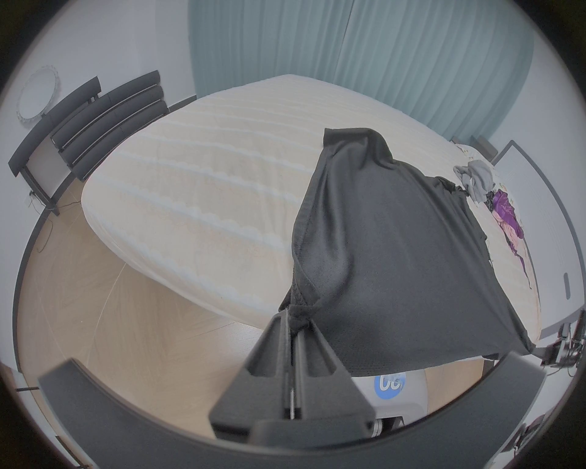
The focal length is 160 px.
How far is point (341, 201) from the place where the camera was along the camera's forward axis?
0.704ft

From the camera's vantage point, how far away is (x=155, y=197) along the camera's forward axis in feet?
0.64

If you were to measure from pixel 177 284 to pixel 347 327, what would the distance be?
20.2cm

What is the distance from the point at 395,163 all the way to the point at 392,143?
159mm

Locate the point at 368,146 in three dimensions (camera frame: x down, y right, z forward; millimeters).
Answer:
(-191, 165, 299)

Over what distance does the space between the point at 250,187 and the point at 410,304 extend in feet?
0.89

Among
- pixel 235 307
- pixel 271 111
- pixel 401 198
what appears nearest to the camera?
pixel 235 307

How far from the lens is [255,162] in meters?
0.26

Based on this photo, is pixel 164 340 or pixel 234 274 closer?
pixel 234 274

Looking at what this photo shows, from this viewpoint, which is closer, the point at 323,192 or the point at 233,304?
the point at 233,304

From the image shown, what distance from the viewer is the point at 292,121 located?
36.2 centimetres

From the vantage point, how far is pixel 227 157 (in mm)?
255

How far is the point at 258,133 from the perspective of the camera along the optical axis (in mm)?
307

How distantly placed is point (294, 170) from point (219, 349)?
0.61 meters

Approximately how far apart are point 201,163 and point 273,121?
0.22 meters

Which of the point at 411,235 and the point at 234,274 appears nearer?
the point at 234,274

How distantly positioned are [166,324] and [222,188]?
22.66 inches

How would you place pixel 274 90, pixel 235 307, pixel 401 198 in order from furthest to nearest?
1. pixel 274 90
2. pixel 401 198
3. pixel 235 307

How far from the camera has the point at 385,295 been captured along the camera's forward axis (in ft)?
0.53

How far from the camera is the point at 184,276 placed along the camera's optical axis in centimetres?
16.2

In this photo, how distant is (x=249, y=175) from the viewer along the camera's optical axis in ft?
0.79

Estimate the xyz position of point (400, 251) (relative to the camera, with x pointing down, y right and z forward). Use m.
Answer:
(0.024, 0.152, 0.195)

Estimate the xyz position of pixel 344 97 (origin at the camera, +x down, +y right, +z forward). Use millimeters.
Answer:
(-726, 276, 650)
